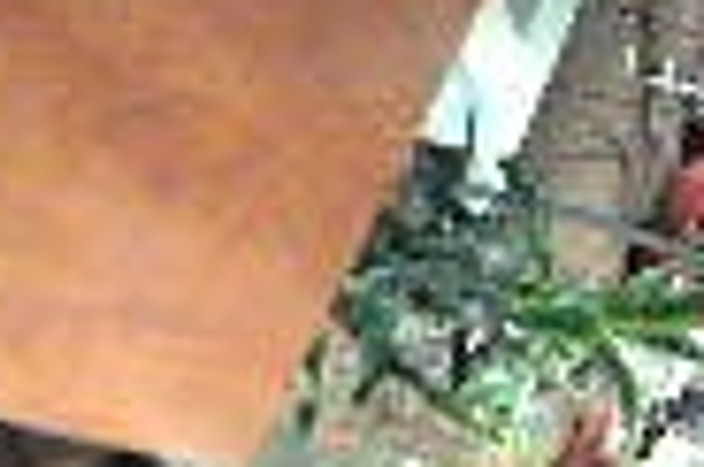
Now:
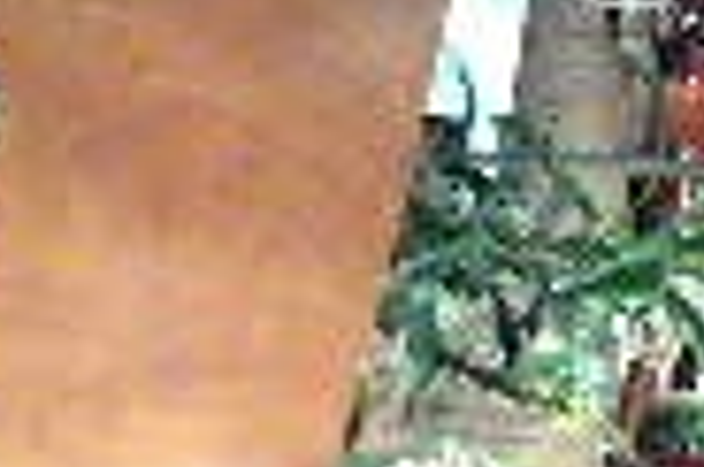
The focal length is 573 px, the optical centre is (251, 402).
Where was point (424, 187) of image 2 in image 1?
[407, 208]
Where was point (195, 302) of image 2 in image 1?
[169, 264]
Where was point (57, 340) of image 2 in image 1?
[49, 270]
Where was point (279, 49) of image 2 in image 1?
[288, 67]
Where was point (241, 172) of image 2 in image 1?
[231, 164]
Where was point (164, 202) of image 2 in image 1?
[161, 178]
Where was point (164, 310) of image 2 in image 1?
[142, 265]
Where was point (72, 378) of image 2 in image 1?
[54, 304]
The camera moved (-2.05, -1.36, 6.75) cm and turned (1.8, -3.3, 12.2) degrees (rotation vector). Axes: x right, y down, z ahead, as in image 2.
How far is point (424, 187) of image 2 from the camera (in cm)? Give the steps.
In image 1: (407, 208)
Lens distortion: too large to triangulate
Depth ≈ 78.0 cm
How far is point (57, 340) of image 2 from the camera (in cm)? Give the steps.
In image 1: (49, 270)
Lens distortion: too large to triangulate
Depth ≈ 30.2 cm
